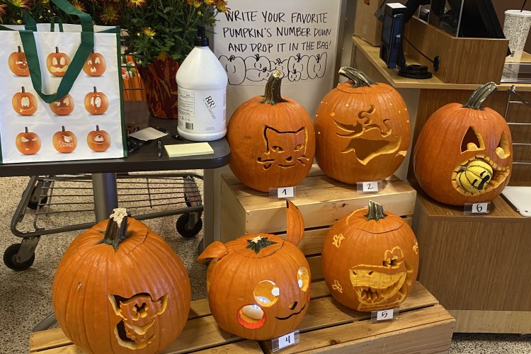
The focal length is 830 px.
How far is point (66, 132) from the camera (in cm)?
199.7
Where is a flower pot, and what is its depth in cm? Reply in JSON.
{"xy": [161, 86], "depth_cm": 227.2}
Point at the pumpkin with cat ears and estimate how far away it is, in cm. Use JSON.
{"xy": [270, 139], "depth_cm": 222.9}
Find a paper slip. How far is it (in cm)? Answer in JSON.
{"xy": [188, 149], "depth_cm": 208.5}
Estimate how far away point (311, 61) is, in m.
2.559
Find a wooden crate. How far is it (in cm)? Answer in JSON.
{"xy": [311, 204], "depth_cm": 229.4}
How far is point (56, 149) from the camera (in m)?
2.001
